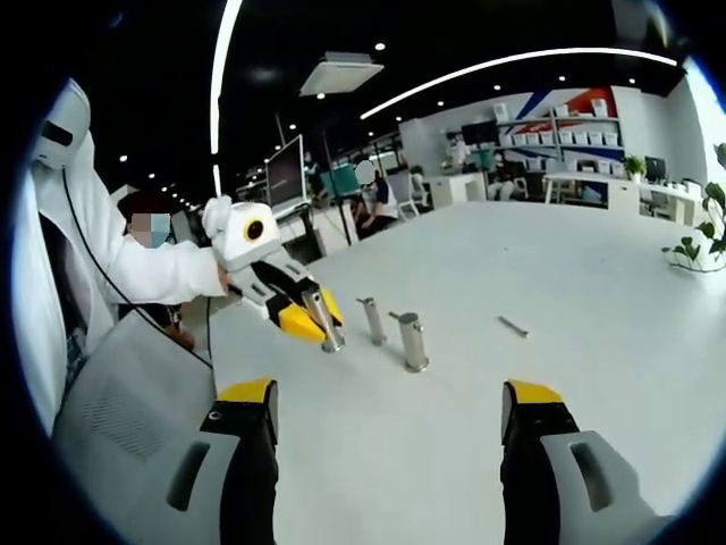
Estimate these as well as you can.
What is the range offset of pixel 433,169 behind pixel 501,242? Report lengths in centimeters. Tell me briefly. 430.8cm farther.
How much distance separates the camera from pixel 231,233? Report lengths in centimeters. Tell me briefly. I'd estimate 21.0cm.
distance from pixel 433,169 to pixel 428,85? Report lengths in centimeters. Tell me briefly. Estimated: 191.2cm.
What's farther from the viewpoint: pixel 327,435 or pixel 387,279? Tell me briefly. My answer is pixel 387,279.
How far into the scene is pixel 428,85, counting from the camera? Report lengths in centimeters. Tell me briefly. The camera is 346.8cm from pixel 428,85.
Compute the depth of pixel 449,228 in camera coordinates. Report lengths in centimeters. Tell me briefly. 71.0cm or so.
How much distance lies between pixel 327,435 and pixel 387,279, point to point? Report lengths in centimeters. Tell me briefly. That's roughly 32.7cm.
